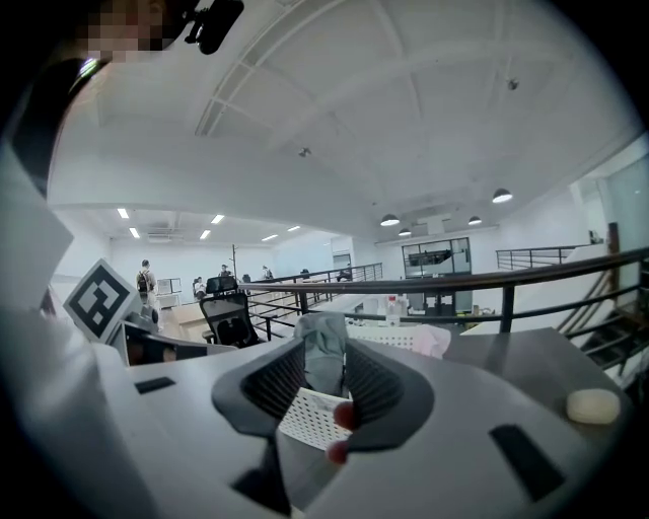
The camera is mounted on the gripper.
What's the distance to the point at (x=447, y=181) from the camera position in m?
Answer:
3.63 m
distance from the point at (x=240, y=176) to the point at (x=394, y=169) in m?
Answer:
3.61 m
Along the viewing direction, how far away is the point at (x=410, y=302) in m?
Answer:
7.03 m
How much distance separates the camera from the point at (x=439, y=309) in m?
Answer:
5.98 m
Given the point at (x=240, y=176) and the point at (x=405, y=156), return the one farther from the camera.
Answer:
the point at (x=405, y=156)
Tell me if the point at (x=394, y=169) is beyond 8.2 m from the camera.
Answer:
no
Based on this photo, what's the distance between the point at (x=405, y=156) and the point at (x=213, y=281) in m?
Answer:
4.41 m
